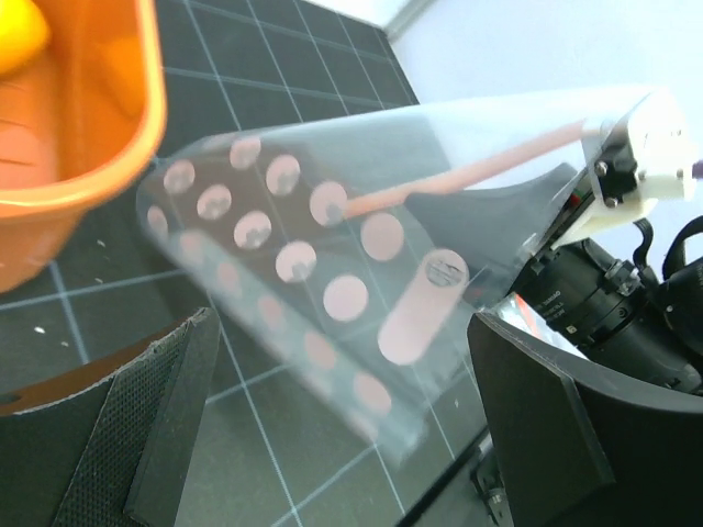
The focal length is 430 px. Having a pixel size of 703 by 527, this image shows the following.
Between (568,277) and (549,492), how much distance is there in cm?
19.0

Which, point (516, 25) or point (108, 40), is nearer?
point (108, 40)

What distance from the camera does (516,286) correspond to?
0.863ft

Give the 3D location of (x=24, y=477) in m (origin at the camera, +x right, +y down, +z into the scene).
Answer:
(-0.046, 0.030, 0.060)

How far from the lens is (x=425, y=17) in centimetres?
84.8

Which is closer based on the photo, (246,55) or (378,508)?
(378,508)

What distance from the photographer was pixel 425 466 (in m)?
0.461

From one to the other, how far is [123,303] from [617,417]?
1.092 feet

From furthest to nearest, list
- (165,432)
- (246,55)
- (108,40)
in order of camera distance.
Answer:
1. (246,55)
2. (108,40)
3. (165,432)

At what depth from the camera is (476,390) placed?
0.577 metres

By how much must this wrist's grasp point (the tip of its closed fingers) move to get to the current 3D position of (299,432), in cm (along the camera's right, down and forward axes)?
(-4.3, 12.8, 22.8)

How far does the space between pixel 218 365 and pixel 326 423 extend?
11.8cm

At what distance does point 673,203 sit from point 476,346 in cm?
69.0

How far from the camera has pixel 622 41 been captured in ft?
2.151

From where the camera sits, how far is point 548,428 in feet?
0.298

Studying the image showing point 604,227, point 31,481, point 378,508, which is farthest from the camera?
point 378,508

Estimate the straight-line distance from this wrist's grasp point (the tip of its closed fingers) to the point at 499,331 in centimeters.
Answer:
5.3

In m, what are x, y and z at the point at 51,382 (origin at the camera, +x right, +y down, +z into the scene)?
(-0.060, 0.023, 0.085)

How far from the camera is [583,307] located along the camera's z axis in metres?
0.253

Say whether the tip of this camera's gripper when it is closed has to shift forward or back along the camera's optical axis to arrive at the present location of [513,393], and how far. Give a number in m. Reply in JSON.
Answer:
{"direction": "back", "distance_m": 0.040}

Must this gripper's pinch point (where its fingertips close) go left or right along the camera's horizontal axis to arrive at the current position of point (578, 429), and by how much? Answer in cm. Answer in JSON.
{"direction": "right", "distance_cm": 4.5}

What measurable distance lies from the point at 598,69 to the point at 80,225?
0.752m

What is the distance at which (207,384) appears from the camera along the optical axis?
0.139 meters

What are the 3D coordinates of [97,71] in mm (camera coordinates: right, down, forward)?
(-166, -126, 277)

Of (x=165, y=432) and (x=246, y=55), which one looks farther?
(x=246, y=55)

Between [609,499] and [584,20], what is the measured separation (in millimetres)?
815

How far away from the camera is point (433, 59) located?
85.2 centimetres
